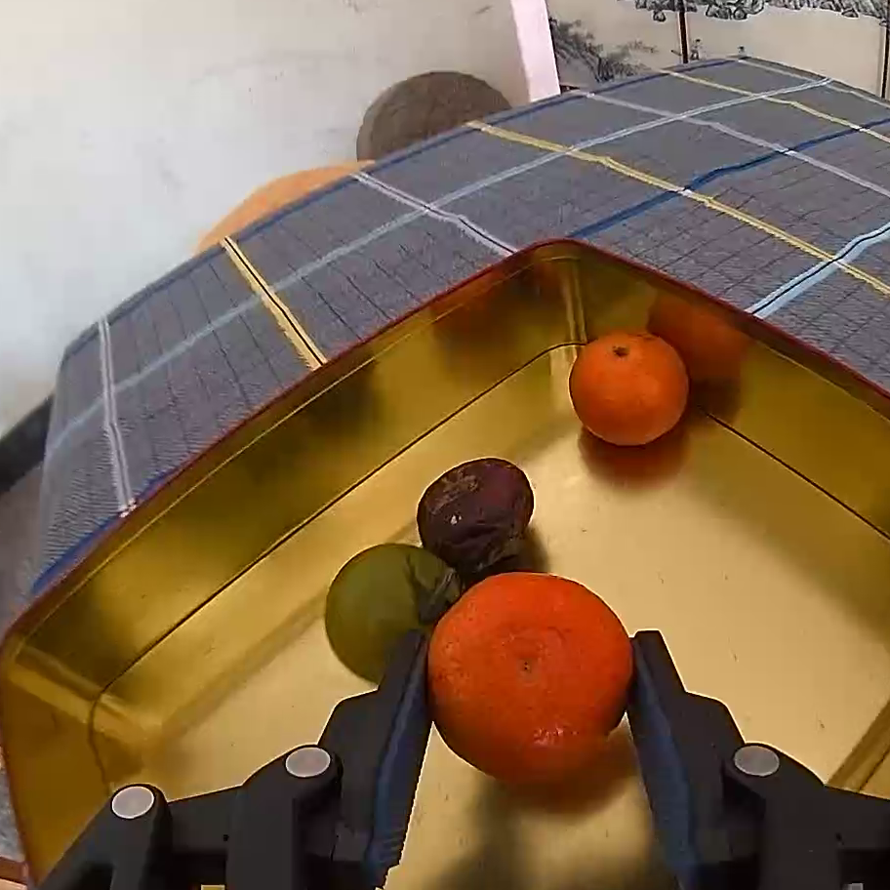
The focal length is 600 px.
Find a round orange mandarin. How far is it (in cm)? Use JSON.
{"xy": [530, 675], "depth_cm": 10.2}
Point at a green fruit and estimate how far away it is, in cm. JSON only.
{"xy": [377, 622], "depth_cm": 13.7}
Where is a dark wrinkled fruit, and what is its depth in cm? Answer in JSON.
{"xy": [474, 514], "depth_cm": 15.5}
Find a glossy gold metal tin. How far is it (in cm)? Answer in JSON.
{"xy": [874, 456], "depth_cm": 14.2}
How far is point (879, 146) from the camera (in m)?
0.33
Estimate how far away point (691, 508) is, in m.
0.18
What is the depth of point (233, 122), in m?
1.14
